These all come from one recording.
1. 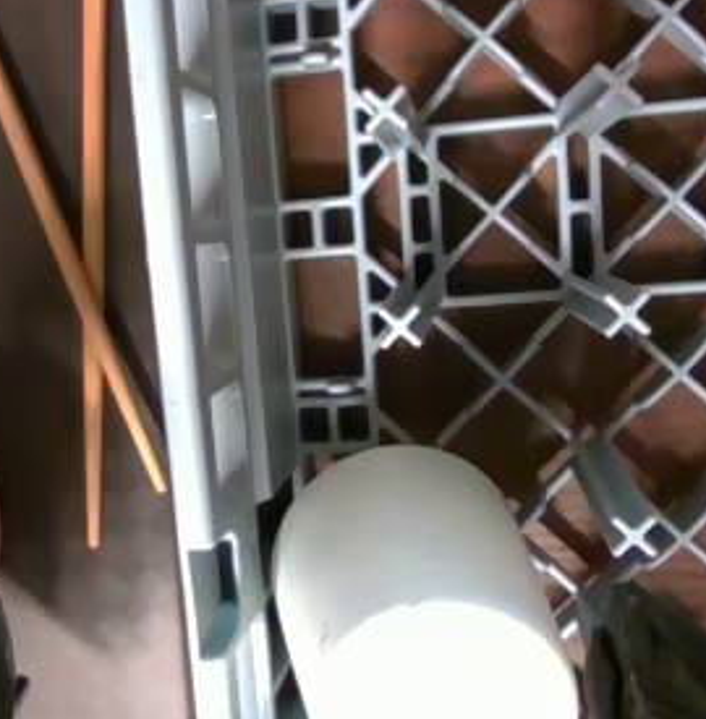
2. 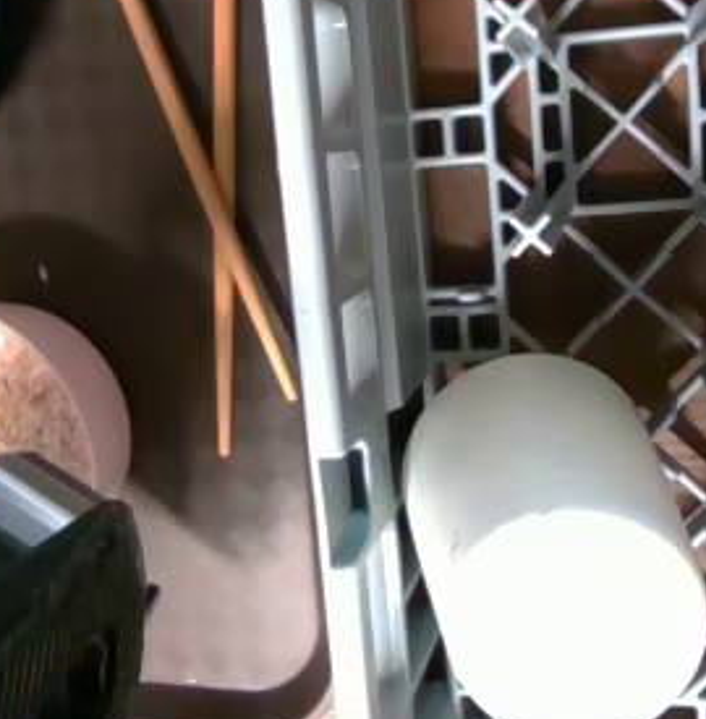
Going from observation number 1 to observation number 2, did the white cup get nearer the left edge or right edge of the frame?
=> Right edge.
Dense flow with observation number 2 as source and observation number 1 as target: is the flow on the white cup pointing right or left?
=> Left.
